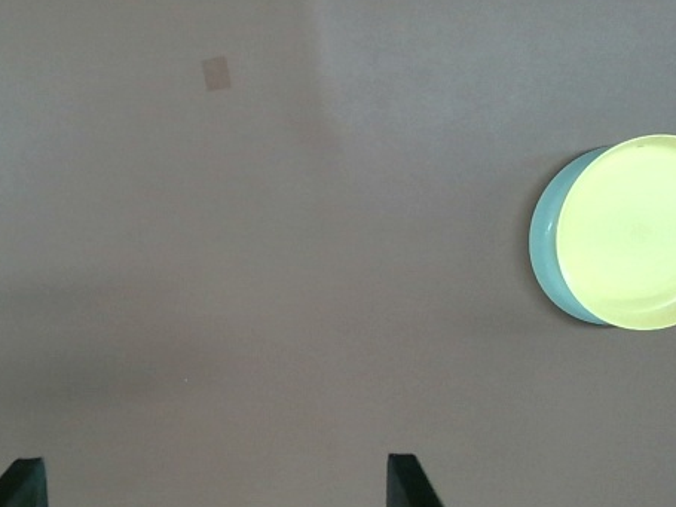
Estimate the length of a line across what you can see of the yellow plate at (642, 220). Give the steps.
Real size: about 18.4 cm
Edge pixels: (641, 139), (641, 329)
Apparent size = 329 - 139 = 190 px
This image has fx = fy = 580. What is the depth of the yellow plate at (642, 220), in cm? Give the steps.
Distance = focal length * real size / apparent size = 580 * 18.4 / 190 = 56.2 cm
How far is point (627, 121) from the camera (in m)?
0.557
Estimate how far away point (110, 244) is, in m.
0.567
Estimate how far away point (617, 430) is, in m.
0.600
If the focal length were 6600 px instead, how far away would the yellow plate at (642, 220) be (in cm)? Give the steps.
Distance = focal length * real size / apparent size = 6600 * 18.4 / 190 = 639.2 cm
